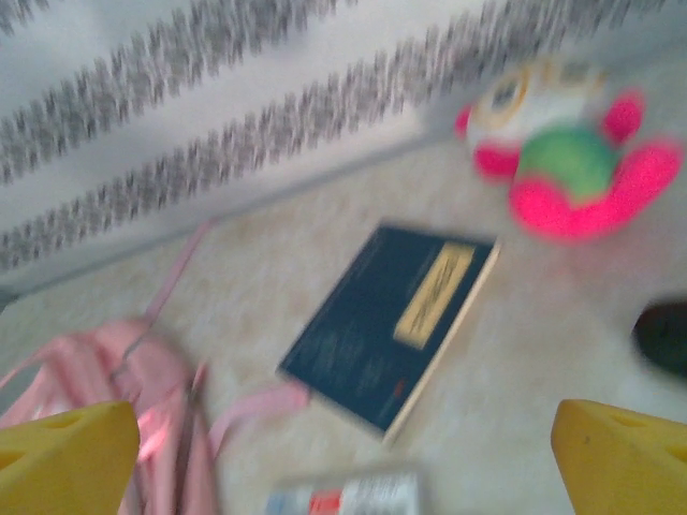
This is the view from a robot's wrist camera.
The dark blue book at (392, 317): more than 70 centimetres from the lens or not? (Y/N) N
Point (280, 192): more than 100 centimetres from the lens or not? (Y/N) N
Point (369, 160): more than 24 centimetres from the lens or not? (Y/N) Y
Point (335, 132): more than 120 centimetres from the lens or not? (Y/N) N
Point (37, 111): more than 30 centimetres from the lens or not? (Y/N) Y
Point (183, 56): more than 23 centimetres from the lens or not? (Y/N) Y
